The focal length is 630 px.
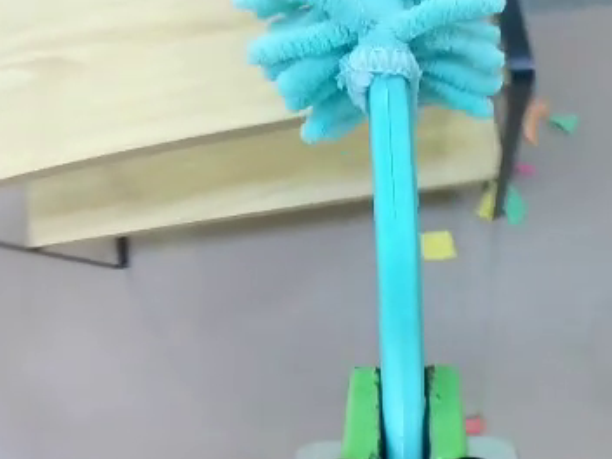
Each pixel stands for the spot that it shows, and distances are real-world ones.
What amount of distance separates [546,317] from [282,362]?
0.265 metres

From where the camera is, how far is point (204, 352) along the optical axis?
0.663 metres

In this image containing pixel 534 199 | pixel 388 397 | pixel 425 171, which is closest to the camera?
pixel 388 397

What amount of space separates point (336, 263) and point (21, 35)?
0.377 meters

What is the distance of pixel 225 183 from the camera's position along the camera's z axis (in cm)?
49.8

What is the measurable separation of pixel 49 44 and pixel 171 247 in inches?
14.50

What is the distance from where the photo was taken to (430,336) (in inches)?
23.15

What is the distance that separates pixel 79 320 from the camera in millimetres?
718

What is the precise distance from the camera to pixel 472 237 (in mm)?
589

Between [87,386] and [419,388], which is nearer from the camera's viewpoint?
[419,388]

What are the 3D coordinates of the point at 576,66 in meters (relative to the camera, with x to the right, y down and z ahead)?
(0.265, -0.161, 0.573)

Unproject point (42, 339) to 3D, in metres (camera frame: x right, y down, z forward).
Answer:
(-0.327, 0.136, 0.733)

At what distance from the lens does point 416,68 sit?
138 millimetres

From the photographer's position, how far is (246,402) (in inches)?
25.24

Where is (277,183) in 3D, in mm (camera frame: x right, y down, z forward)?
(-22, -35, 483)

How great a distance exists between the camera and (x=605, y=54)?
1.851 feet

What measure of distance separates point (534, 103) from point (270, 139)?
0.273m

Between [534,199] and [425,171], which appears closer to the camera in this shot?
[425,171]

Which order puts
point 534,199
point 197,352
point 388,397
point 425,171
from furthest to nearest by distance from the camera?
point 197,352
point 534,199
point 425,171
point 388,397

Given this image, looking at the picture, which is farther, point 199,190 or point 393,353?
point 199,190

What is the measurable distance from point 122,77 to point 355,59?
8.63 inches

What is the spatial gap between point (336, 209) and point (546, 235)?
0.209 meters

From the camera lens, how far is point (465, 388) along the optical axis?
22.49 inches
